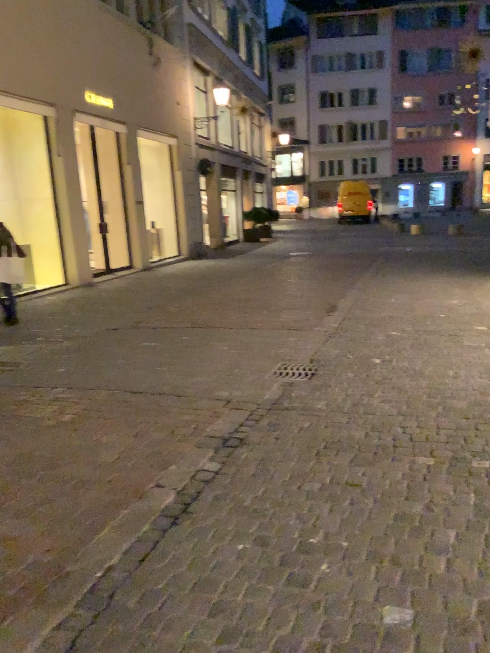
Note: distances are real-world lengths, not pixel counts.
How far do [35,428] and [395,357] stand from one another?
2.95 m

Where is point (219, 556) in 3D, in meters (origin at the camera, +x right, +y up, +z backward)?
(-0.10, -0.93, -2.13)

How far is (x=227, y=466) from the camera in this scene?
292 centimetres

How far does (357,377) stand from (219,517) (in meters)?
2.16

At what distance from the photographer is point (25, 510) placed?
101 inches

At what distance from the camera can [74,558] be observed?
2184 mm

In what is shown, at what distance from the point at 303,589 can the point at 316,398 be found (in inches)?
81.4

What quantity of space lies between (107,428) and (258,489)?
1301 mm

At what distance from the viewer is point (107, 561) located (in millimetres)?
2158

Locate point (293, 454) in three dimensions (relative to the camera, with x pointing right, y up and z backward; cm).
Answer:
(28, -75, -301)

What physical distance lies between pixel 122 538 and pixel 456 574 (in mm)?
1333

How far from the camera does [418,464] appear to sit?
2762mm

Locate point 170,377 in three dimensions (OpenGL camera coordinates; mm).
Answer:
(-619, -494, -4582)

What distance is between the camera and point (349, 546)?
6.95 feet

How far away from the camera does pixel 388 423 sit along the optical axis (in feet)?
10.9

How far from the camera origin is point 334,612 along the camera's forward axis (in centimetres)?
177

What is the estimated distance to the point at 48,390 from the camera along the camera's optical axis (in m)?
4.34
